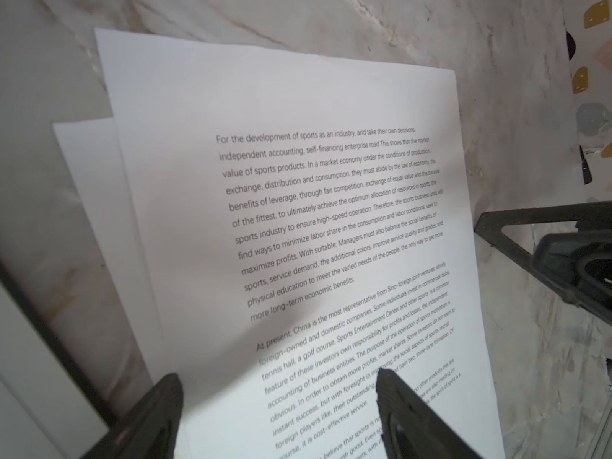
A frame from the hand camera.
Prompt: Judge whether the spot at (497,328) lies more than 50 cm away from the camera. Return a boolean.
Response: false

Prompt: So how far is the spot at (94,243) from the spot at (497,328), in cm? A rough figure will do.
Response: 28

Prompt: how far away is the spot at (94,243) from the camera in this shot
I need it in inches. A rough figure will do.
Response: 3

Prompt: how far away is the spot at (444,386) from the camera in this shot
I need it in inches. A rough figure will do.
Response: 7

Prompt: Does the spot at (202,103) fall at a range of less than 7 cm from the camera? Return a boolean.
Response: false

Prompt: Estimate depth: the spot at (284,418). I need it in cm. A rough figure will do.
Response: 12

